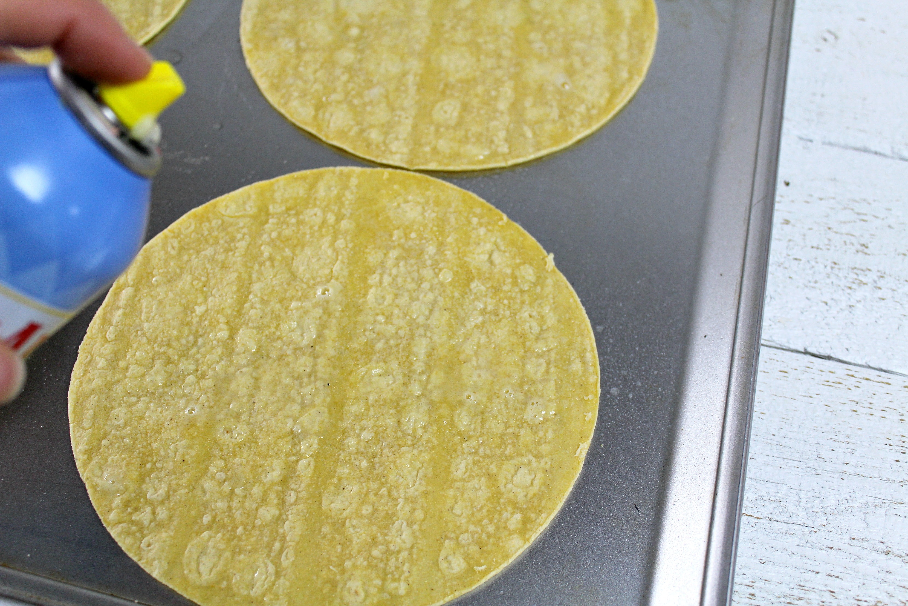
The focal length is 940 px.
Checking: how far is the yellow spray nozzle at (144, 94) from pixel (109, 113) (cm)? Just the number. 0.9
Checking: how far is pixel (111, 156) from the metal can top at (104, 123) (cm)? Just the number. 0.7
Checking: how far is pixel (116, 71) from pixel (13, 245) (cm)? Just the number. 4.3
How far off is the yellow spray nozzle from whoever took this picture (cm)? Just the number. 20.3
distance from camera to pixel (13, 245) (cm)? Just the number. 19.7
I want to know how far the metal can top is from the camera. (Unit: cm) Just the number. 20.2
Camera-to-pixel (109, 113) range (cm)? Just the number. 20.4
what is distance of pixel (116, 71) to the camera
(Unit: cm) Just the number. 20.1
